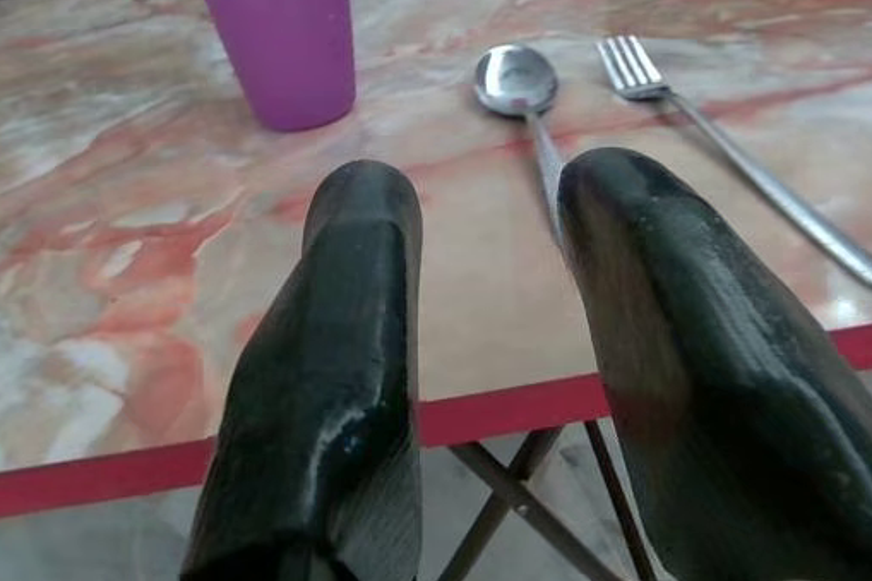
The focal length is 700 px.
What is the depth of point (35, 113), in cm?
45.8
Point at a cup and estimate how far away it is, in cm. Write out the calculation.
Pixel: (302, 81)
Edges: (225, 48), (350, 25)
Size in the image = sqrt((350 - 225)^2 + (48 - 25)^2) = 127 px
Physical size: about 5.8 cm
Depth = focal length * physical size / size in the image = 700 * 5.8 / 127 = 32.0 cm
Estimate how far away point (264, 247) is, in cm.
27.0
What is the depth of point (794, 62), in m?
0.354
